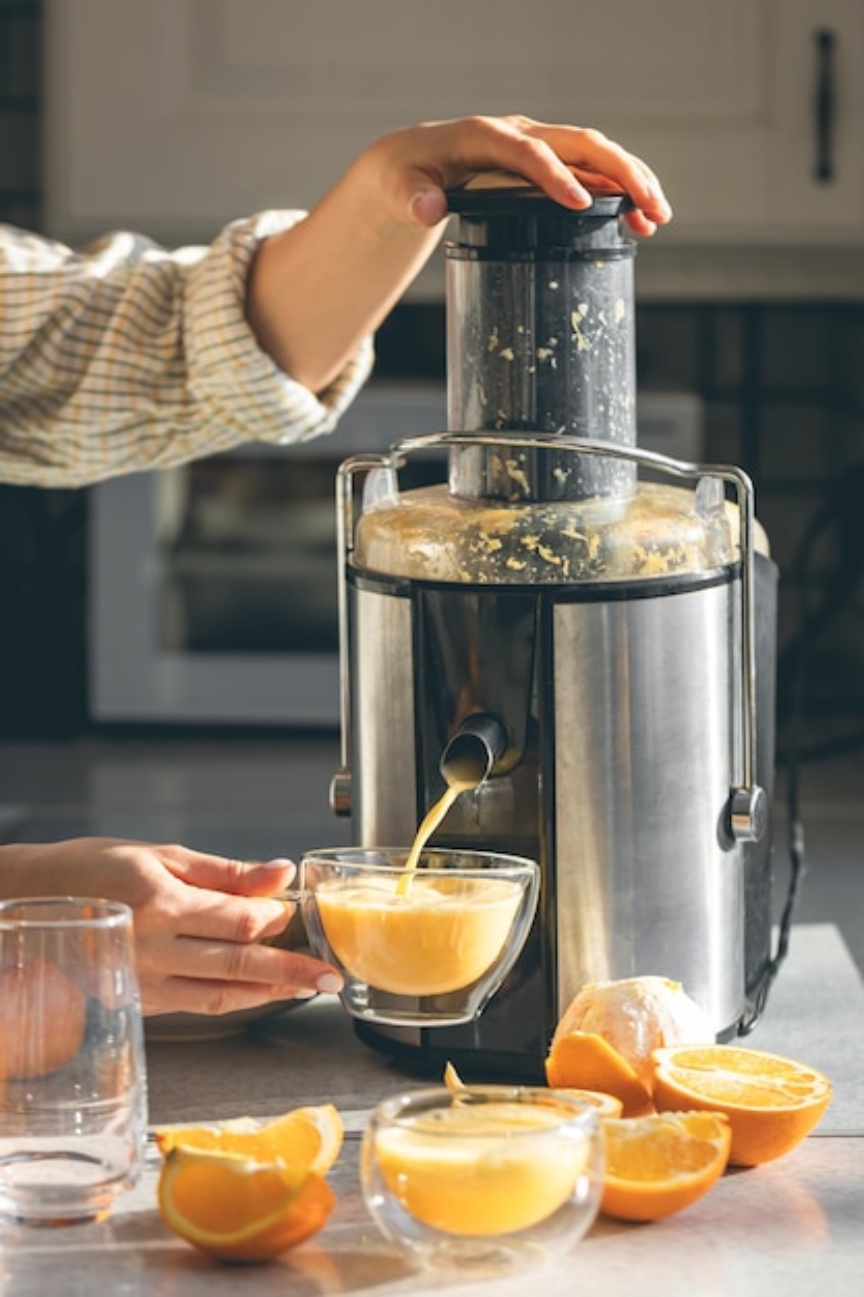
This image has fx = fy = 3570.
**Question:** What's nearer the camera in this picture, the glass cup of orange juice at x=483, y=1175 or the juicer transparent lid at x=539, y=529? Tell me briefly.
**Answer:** Closer: the glass cup of orange juice

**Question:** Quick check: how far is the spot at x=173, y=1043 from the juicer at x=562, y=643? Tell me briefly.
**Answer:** ~0.30 m

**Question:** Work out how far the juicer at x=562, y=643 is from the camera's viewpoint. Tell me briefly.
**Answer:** The juicer at x=562, y=643 sits about 1.68 m away.

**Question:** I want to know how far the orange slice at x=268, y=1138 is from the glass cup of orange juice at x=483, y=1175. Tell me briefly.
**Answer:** 0.14 m or so.

